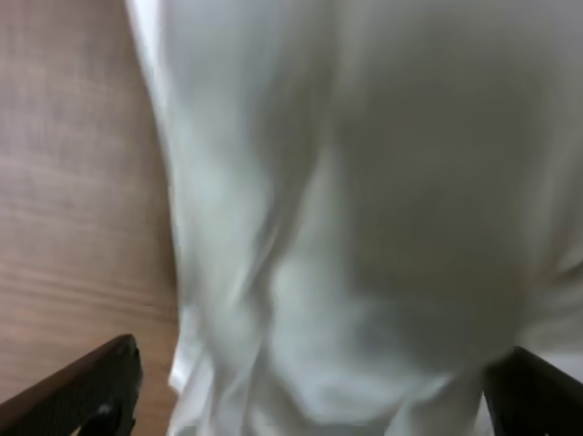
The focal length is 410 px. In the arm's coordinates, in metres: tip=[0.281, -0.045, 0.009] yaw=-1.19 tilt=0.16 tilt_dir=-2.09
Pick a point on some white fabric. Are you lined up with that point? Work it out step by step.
White fabric: pixel (437, 153)
Where the gripper would land: (305, 312)
Error right in the image ~ 0.029 m
Error up in the image ~ 0.042 m
Image right, in the arm's axes = (cos(yaw), sin(yaw)) = (cos(-1.19), sin(-1.19)) = (0.372, -0.928)
Image up, in the arm's axes = (-sin(yaw), cos(yaw)) = (0.928, 0.372)
Move = error right * image right + error up * image up = 0.029 * (0.372, -0.928) + 0.042 * (0.928, 0.372) = (0.050, -0.011) m
New position = tip + move = (0.281, -0.045) + (0.050, -0.011) = (0.331, -0.056) m
Length of the move = sqrt(0.050**2 + (-0.011)**2) = 0.051 m
Lined up (within 0.02 m)? 0.051 >= 0.02, so no
